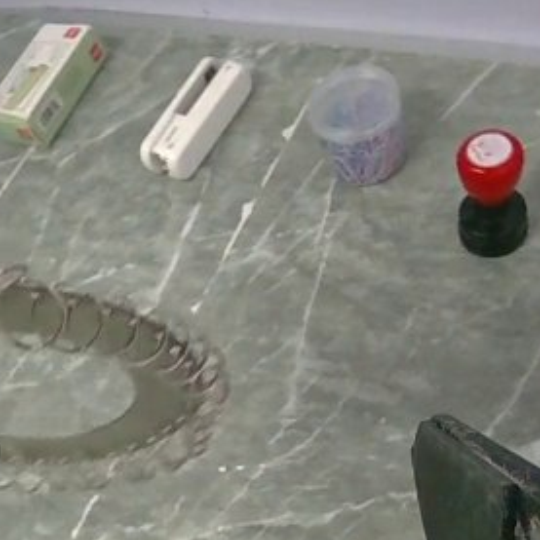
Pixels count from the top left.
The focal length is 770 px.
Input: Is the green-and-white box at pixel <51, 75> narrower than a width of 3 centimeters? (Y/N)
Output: N
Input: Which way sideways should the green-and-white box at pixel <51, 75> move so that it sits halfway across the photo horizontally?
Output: right
